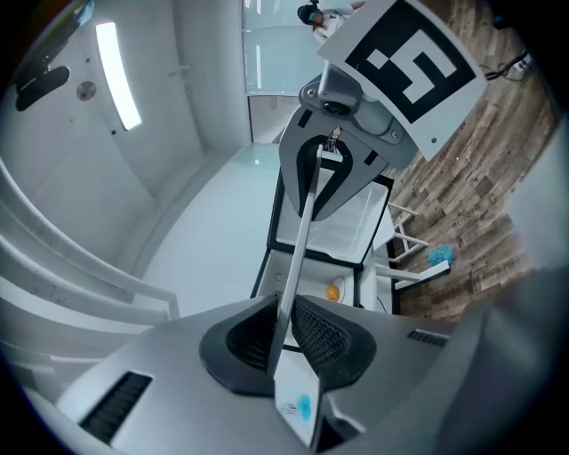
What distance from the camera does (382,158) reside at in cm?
9.1

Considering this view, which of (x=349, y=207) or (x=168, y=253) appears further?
(x=168, y=253)

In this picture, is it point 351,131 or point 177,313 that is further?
point 177,313

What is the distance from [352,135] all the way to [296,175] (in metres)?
0.063

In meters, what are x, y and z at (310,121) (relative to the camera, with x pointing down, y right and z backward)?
(-0.091, 0.021, -0.095)

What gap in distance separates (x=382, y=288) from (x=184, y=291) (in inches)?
64.90

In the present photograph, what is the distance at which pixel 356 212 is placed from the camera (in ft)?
1.508

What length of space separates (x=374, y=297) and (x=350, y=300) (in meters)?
0.105

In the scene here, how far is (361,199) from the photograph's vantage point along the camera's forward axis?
0.436m

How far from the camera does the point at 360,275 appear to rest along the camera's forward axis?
0.533m

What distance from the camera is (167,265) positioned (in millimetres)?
958

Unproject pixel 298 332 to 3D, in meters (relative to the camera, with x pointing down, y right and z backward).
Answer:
(0.084, 0.010, -0.091)

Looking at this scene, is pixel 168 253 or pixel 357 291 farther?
pixel 168 253

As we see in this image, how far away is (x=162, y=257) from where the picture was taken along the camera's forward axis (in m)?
0.995

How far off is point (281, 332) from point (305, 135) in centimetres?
16.8

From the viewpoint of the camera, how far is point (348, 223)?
0.479 metres

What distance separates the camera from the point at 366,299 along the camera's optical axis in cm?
44.9

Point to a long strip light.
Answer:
(116, 75)
